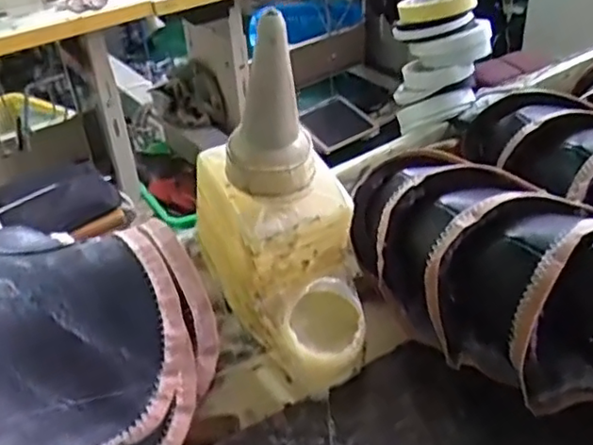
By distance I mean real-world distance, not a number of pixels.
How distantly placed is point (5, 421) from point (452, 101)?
579 millimetres

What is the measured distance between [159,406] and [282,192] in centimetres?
18.3

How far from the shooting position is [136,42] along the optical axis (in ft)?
9.066

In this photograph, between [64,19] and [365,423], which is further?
[64,19]

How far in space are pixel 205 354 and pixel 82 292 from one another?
0.102 metres

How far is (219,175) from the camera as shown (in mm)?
528

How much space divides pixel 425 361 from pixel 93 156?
5.203 ft

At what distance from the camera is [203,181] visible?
0.550m

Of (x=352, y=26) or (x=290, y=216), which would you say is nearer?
(x=290, y=216)

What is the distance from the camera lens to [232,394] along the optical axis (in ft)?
1.841

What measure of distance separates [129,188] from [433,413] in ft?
4.695

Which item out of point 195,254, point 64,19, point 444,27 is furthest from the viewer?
point 64,19

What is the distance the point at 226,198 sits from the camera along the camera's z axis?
51.7 cm

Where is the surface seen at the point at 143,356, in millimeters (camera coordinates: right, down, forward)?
(-110, 97, 464)

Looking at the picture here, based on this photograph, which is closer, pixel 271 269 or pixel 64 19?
pixel 271 269

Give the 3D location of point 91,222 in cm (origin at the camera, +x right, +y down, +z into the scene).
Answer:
(-40.4, -0.1, 125.1)

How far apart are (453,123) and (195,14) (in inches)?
44.21

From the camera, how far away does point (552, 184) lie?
0.730 m

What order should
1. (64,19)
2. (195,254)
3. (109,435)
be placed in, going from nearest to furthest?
1. (109,435)
2. (195,254)
3. (64,19)

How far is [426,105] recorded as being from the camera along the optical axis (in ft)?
2.457

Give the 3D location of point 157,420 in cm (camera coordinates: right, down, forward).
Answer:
(-9.9, 14.1, 46.0)

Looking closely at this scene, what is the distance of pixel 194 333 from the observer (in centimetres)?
48.4

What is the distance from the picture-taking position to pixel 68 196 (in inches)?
50.74
